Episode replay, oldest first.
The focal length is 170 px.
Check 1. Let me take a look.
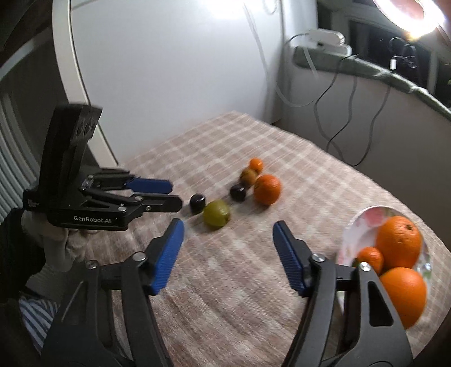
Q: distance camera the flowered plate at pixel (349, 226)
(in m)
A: about 0.154 meters
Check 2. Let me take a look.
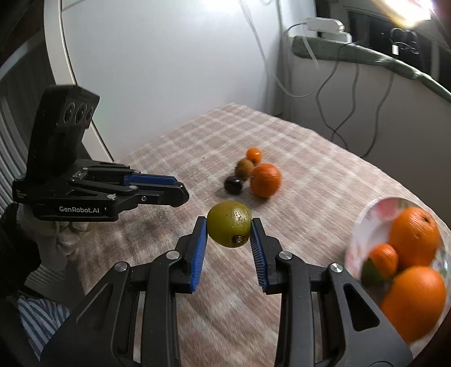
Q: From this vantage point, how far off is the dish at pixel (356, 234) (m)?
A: about 0.120 meters
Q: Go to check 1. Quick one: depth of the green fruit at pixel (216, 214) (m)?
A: about 0.205 meters
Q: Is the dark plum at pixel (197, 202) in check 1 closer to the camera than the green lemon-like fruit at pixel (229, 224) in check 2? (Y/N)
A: N
